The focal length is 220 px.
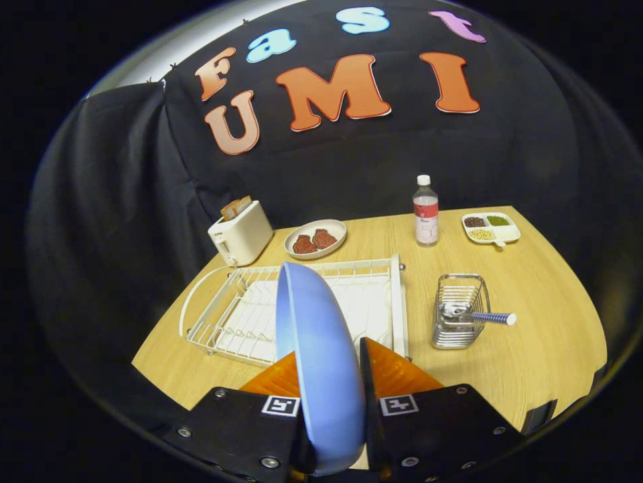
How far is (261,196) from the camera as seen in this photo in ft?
2.928

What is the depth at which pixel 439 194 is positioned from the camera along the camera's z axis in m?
0.652

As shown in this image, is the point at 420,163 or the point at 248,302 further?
the point at 420,163

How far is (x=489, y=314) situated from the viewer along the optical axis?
7.11 inches

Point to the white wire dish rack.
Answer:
[226,314]

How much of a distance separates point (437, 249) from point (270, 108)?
755 millimetres

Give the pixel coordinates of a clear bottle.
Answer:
[426, 211]

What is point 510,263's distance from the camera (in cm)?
34.1

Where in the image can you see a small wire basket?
(459, 314)

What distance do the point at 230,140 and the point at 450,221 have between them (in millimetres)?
882

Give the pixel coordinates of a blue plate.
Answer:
[315,349]

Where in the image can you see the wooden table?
(542, 336)

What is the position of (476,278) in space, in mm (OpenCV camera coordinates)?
(219, 58, 251)

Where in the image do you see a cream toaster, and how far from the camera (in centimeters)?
(240,233), 60.5 centimeters

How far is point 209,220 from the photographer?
39.68 inches

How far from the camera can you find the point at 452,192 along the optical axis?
0.629 metres

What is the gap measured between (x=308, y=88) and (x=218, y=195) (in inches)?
26.96

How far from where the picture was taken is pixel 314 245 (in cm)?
63.0

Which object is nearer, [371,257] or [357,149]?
[371,257]

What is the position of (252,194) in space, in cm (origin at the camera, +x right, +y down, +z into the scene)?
(-30.3, -23.2, 90.3)

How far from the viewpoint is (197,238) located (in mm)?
979

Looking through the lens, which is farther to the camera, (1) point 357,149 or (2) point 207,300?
(1) point 357,149

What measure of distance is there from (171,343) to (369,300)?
53.2 centimetres
